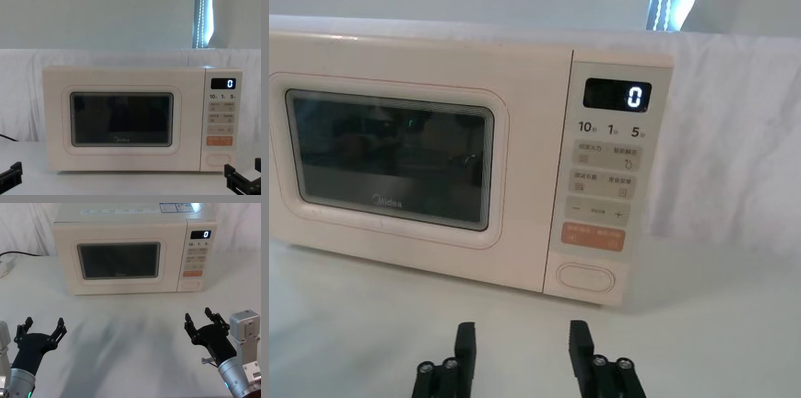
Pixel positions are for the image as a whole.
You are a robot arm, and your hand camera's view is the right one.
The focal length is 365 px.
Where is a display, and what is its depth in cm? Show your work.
Pixel: (617, 95)
Edge pixels: (584, 92), (649, 98)
Apparent size = √((649 - 584)² + (98 - 92)²) = 65 px
Physical size ≈ 5.1 cm
Distance from the camera = focal length · physical size / apparent size = 365 · 5.1 / 65 = 28.6 cm
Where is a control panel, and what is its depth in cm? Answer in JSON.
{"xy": [603, 175], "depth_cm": 32.2}
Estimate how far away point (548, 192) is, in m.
0.340
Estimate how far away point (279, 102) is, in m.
0.370
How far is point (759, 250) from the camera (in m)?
0.626
